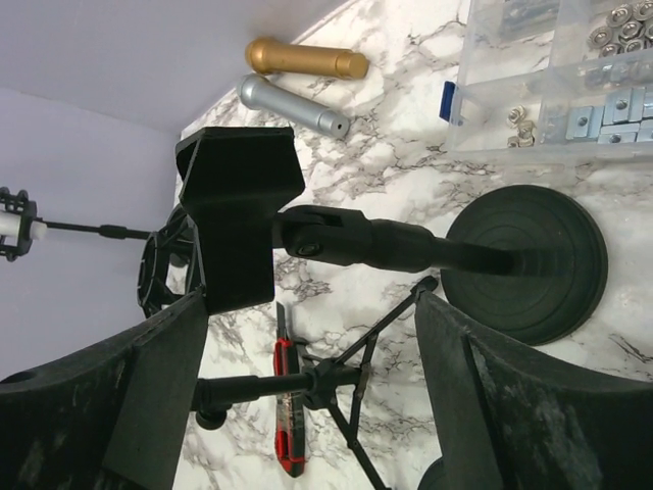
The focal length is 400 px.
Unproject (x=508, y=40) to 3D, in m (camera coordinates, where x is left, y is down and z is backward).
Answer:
(-0.135, -0.156, -0.298)

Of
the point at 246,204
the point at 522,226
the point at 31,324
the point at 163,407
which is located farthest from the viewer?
the point at 31,324

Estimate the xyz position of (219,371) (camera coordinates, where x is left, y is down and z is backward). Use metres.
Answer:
(0.168, 0.190, -0.613)

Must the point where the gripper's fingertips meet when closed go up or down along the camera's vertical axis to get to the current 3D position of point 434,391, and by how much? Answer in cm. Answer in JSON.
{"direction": "down", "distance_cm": 2.5}

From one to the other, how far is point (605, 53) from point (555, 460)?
270 millimetres

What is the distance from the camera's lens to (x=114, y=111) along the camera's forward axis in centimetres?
82.4

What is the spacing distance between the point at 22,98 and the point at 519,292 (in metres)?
0.92

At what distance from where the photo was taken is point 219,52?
0.60 metres

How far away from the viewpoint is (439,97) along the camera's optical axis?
346 mm

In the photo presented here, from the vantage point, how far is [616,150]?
0.23 m

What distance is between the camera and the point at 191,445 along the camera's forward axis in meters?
0.67

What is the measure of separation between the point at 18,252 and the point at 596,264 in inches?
27.13

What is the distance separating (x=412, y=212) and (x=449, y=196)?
0.126ft

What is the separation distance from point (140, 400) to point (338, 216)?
0.10 meters

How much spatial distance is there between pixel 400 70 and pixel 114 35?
43.7cm

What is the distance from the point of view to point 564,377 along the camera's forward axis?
69 mm

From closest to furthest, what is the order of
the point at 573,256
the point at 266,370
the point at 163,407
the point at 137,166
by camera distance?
the point at 163,407 → the point at 573,256 → the point at 266,370 → the point at 137,166

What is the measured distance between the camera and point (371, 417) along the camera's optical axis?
1.198 ft

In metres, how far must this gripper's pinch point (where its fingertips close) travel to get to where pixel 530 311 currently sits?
0.17

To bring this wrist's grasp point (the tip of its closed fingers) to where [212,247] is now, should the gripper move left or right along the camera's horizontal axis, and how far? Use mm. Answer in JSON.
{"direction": "left", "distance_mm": 33}

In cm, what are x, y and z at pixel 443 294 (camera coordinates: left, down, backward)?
(-9.1, 3.8, -32.1)

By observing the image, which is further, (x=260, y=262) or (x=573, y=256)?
(x=573, y=256)

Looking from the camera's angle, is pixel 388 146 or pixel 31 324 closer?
pixel 388 146

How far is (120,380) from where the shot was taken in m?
0.08

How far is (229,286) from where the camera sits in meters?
0.14

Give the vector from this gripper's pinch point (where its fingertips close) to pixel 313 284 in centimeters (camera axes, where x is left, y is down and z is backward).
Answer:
(1.1, 2.2, -30.4)
